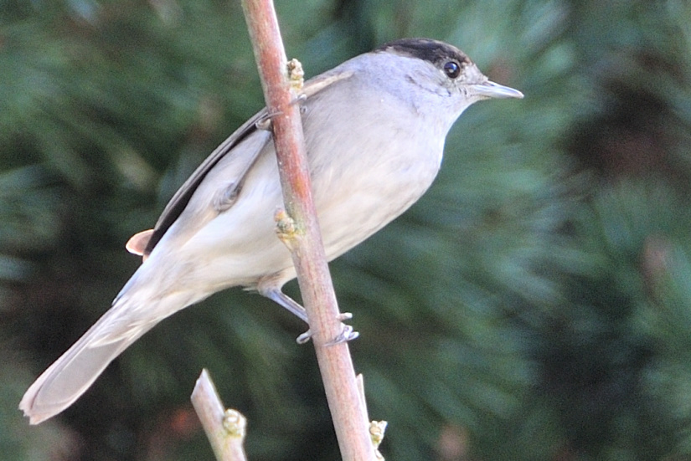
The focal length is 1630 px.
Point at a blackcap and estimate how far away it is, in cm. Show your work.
Pixel: (241, 197)
Endpoints: (19, 407), (467, 59)
Size in the image = sqrt((467 - 19)**2 + (407 - 59)**2) = 567 px
Real size ~ 12.3 cm
Depth = focal length * real size / size in the image = 1630 * 12.3 / 567 = 35.4 cm
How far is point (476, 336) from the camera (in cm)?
38.8
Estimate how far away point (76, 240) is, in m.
0.37
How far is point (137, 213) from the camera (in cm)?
37.1
